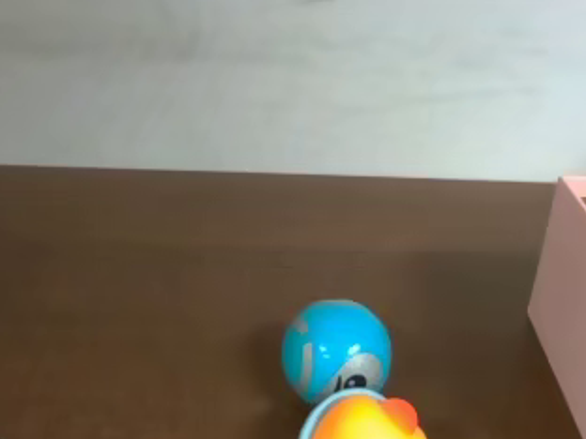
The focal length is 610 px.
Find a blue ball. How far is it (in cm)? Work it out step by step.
Pixel: (335, 340)
Endpoints: (281, 358), (389, 339)
Apparent size = sqrt((389 - 281)**2 + (358 - 339)**2) = 110 px
Actual size ~ 5.8 cm
Depth = focal length * actual size / apparent size = 610 * 5.8 / 110 = 32.2 cm
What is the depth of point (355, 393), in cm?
28.5
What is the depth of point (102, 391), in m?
0.36
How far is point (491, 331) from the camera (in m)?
0.41
